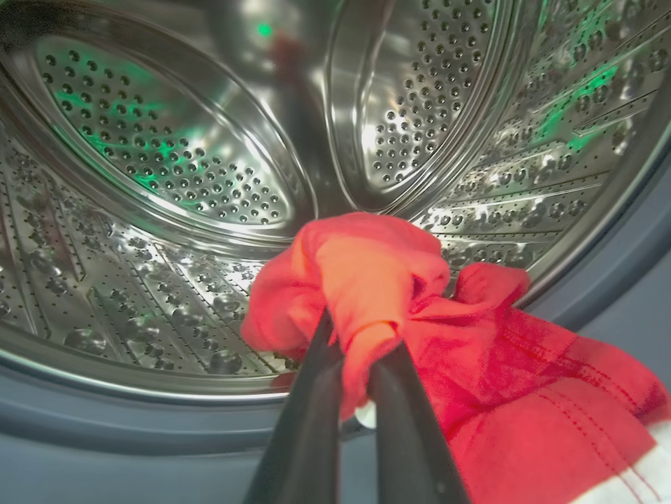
For my depth test, please say which of the point at <13, 75> and the point at <53, 413> is the farther object.

point at <13, 75>

Tell me the distance from the viewpoint to the point at <48, 432>. Measure in inches. Number only.

6.6

Distance from the point at <40, 465> to the point at <53, 413> in inches? Number only.

1.1

Please tell me the depth of the point at <53, 432> as seen from the camera. Measure in inches. Number only.

6.7

depth of the point at <40, 465>
Measure in inches. Number only.

6.1

